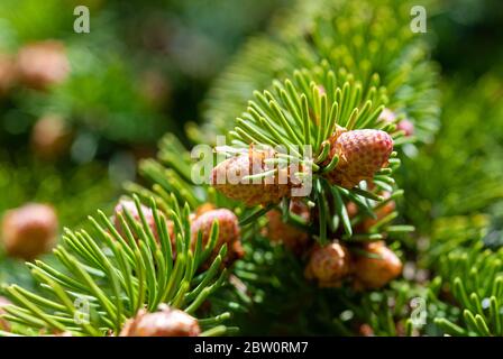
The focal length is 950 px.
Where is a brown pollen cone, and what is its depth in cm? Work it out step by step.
Location: (162, 323)
Edge pixels: (124, 325), (197, 323)
Size in the image = √((197 − 124)² + (325 − 323)²) = 73 px
Actual size ≈ 1.1 cm
Distance from the camera = focal length × actual size / size in the image = 950 × 1.1 / 73 = 14.3 cm
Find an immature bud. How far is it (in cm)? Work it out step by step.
Location: (252, 187)
Edge pixels: (211, 173), (293, 185)
Size in the image = √((293 − 211)² + (185 − 173)²) = 83 px
Actual size ≈ 1.3 cm
Distance from the camera = focal length × actual size / size in the image = 950 × 1.3 / 83 = 14.9 cm
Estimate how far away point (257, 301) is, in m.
0.175
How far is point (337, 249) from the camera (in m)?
0.165
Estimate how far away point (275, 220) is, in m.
0.170
